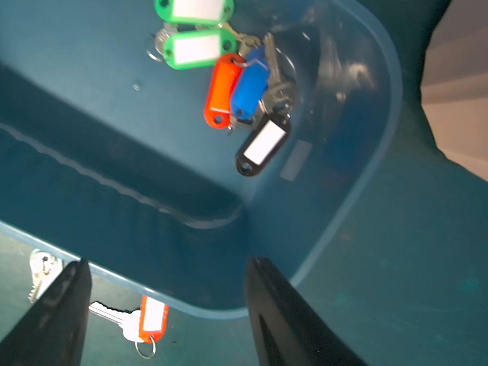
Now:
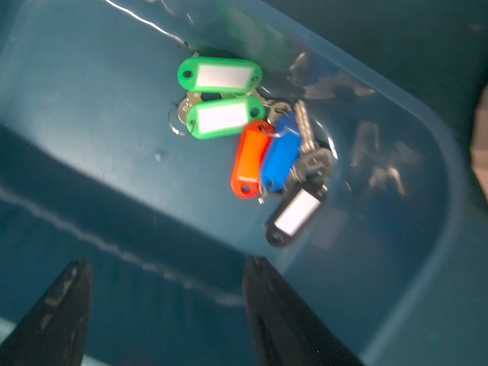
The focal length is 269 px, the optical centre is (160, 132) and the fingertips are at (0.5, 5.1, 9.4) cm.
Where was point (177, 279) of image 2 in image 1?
[152, 203]
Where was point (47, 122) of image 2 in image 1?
[26, 49]
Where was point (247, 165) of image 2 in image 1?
[219, 96]
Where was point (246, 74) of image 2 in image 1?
[219, 4]
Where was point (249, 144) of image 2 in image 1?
[221, 76]
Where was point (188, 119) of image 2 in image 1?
[164, 49]
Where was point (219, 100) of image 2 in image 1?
[193, 32]
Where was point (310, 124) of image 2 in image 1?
[278, 57]
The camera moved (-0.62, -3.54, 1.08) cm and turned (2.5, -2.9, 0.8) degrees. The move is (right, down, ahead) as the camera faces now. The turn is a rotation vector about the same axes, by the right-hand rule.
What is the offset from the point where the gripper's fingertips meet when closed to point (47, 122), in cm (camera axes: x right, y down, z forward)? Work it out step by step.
Same point in image 1: (26, 49)
Lens distortion: small, but non-square pixels can throw off triangulation
Depth by eye ≈ 16.8 cm
Right of the camera = (x - centre x) * depth / focal length = (47 - 160) * 16.8 / 269 = -7.1 cm
Down from the camera = (y - centre y) * depth / focal length = (122 - 132) * 16.8 / 269 = -0.6 cm
Offset = (right, down, depth) - fingertips = (-7.1, -0.6, 16.8) - (0.5, 5.1, 9.4) = (-7.6, -5.7, 7.4) cm
Would closing now pinch that exact spot? no
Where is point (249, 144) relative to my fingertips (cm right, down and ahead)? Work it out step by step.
Same point in image 1: (221, 76)
Lens distortion: small
Without the rotation = (221, 76) rotated by (-2.5, 2.9, -0.8) degrees = (234, 87)
Parallax in y = 87 - 144 = -57 px
Pixels from centre = 87 - 132 = -45 px
Depth = (focal length * move down - pixels from centre * move ahead) / parallax = (269 * (-3.54) - (-45) * 1.08) / (-57) = (-952.26 - (-48.6)) / (-57) = -903.66 / (-57) = 15.9 cm
Right of the camera = (x - centre x) * depth / focal length = (249 - 160) * 15.9 / 269 = 5.3 cm
Down from the camera = (y - centre y) * depth / focal length = (144 - 132) * 15.9 / 269 = 0.7 cm
Offset = (right, down, depth) - fingertips = (5.3, 0.7, 15.9) - (0.5, 5.1, 9.4) = (4.8, -4.4, 6.5) cm
Would closing now pinch that exact spot? no
